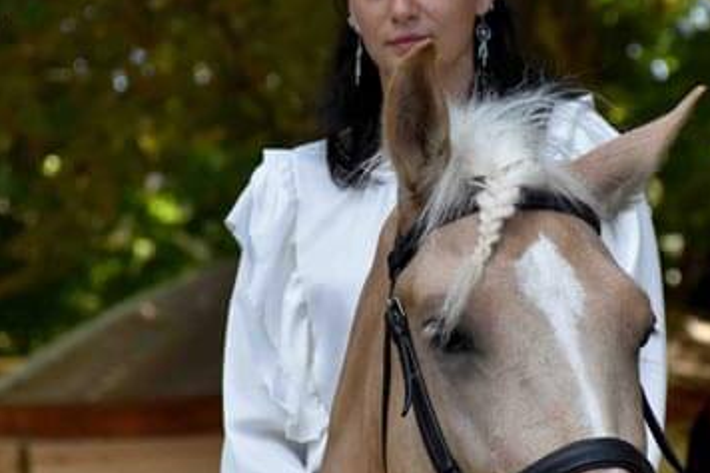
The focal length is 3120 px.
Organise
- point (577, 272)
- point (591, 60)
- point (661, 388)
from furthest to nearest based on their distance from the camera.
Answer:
point (591, 60) → point (661, 388) → point (577, 272)

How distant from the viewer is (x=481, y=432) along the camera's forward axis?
178 inches

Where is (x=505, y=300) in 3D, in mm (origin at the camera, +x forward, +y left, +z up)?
(4541, -219, -93)

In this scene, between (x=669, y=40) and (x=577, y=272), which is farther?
(x=669, y=40)

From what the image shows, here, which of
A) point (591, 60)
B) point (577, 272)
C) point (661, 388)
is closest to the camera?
point (577, 272)

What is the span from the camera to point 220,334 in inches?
756

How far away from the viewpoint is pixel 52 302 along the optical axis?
987 inches

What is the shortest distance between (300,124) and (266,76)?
369 millimetres

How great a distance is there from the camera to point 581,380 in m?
4.45

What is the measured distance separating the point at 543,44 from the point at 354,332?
39.2 ft

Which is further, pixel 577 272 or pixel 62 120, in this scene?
pixel 62 120

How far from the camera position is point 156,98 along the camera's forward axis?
59.2ft

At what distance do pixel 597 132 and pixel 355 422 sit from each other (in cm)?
99

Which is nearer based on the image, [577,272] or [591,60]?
[577,272]

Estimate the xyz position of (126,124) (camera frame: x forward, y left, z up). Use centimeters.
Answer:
(1802, 131, 64)

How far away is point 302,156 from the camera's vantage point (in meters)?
5.89

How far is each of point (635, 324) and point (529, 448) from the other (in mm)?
286

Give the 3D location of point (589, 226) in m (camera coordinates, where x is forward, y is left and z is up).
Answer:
(4.74, -0.36, 0.02)

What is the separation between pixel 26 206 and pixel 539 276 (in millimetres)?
17252

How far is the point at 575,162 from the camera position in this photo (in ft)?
16.0

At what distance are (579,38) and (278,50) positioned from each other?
184 cm

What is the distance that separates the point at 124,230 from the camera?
79.4 feet

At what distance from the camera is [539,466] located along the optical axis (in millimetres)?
4389
